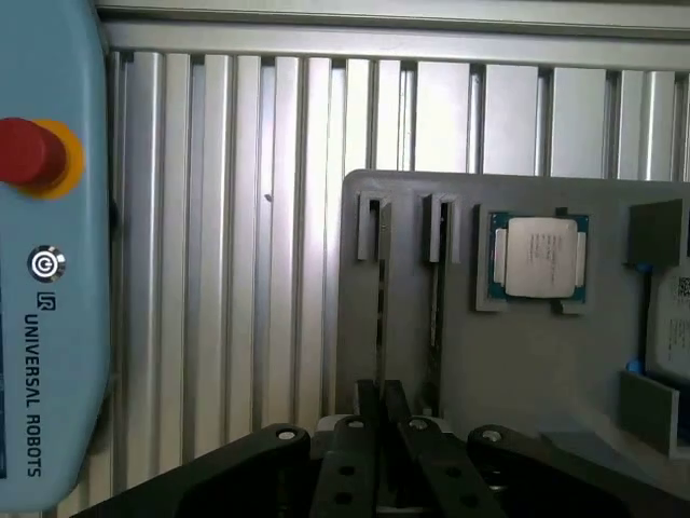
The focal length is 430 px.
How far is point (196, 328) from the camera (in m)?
0.24
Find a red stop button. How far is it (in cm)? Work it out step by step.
Position in the image: (32, 153)
Endpoints: (33, 122), (33, 186)
Size in pixels = 186 - 122 = 64 px
Actual size: about 2.7 cm
Depth = focal length * actual size / size in pixels = 430 * 2.7 / 64 = 18.1 cm
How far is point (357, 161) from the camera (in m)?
0.24
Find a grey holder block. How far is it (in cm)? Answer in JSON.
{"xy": [648, 405], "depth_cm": 21.6}
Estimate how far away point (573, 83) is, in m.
0.24
